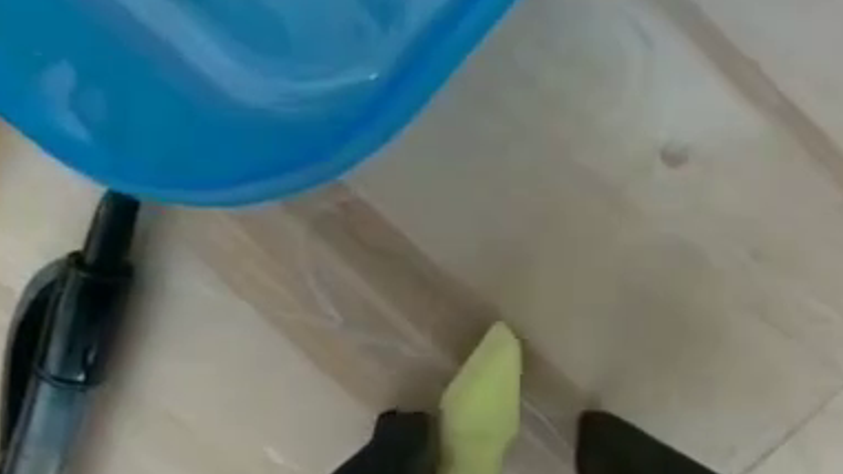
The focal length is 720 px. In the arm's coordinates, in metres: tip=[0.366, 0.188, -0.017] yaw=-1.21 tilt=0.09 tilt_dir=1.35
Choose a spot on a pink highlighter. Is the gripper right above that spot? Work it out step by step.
Pink highlighter: pixel (472, 446)
Where the gripper would land: (504, 436)
Offset right in the image ≈ -0.005 m
Offset up in the image ≈ 0.005 m
Image right, in the arm's axes = (cos(yaw), sin(yaw)) = (cos(-1.21), sin(-1.21)) = (0.353, -0.936)
Image up, in the arm's axes = (-sin(yaw), cos(yaw)) = (0.936, 0.353)
Move = offset right × image right + offset up × image up = -0.005 × (0.353, -0.936) + 0.005 × (0.936, 0.353) = (0.003, 0.006) m
New position = tip + move = (0.366, 0.188) + (0.003, 0.006) = (0.369, 0.194) m
Distance to move = √(0.003² + 0.006²) = 0.007 m
Lined up (within 0.02 m)? 0.007 < 0.02, so yes
